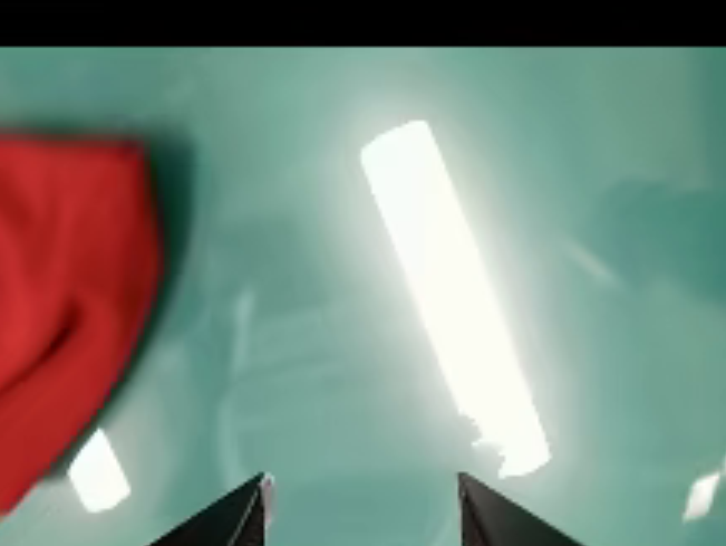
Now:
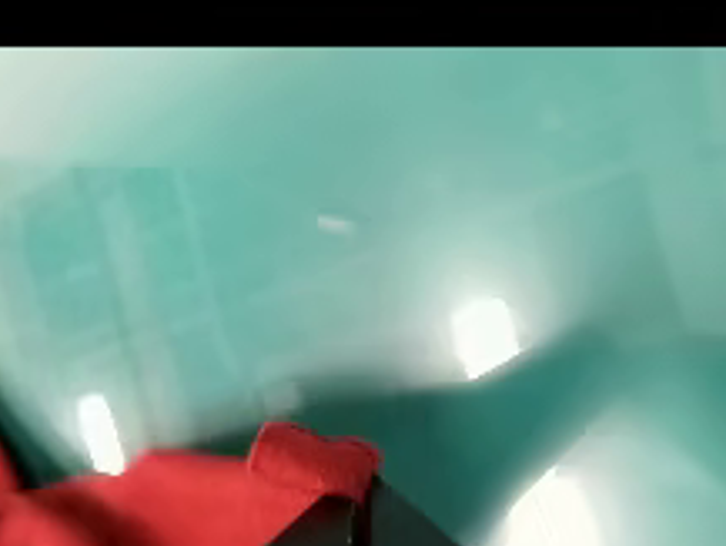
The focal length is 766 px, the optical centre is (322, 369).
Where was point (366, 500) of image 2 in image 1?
on the gripper
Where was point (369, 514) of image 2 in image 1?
on the gripper
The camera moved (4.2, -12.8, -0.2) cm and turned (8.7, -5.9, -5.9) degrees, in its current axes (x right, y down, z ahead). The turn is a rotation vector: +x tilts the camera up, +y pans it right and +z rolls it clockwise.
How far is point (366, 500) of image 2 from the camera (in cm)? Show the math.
Same point in image 1: it moves with the camera, so can't triangulate
Depth by eye ≈ 14.9 cm
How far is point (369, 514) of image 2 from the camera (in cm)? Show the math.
Same point in image 1: it moves with the camera, so can't triangulate
Depth by eye ≈ 14.4 cm
